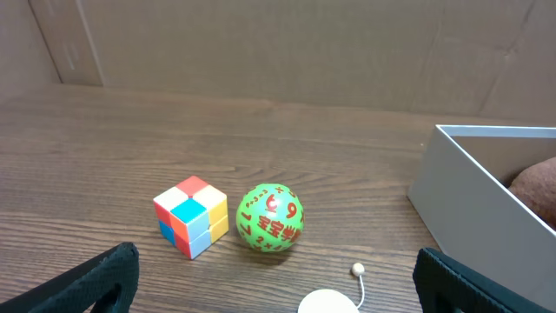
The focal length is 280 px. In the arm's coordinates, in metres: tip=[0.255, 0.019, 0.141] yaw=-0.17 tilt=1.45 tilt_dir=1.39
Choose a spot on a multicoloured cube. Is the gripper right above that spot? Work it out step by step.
Multicoloured cube: pixel (192, 204)
Spot straight below the gripper: below the picture
Error right in the picture: about -0.073 m
Error up in the picture: about 0.132 m
Picture right, in the arm's axes = (cos(yaw), sin(yaw)) = (cos(-0.17), sin(-0.17)) = (0.986, -0.169)
Picture up, in the arm's axes = (-sin(yaw), cos(yaw)) = (0.169, 0.986)
Move = error right * picture right + error up * picture up = -0.073 * (0.986, -0.169) + 0.132 * (0.169, 0.986) = (-0.050, 0.142) m
Target = tip + move = (0.255, 0.019) + (-0.050, 0.142) = (0.205, 0.161) m
Distance to move = sqrt((-0.050)^2 + 0.142^2) = 0.151 m
Lined up (within 0.02 m)? 0.151 >= 0.02, so no
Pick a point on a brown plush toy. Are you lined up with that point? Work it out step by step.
Brown plush toy: pixel (533, 183)
Spot straight below the gripper: below the picture
Error right in the picture: about 0.277 m
Error up in the picture: about 0.173 m
Picture right, in the arm's axes = (cos(yaw), sin(yaw)) = (cos(-0.17), sin(-0.17)) = (0.986, -0.169)
Picture up, in the arm's axes = (-sin(yaw), cos(yaw)) = (0.169, 0.986)
Move = error right * picture right + error up * picture up = 0.277 * (0.986, -0.169) + 0.173 * (0.169, 0.986) = (0.302, 0.124) m
Target = tip + move = (0.255, 0.019) + (0.302, 0.124) = (0.557, 0.143) m
Distance to move = sqrt(0.302^2 + 0.124^2) = 0.326 m
Lined up (within 0.02 m)? 0.326 >= 0.02, so no
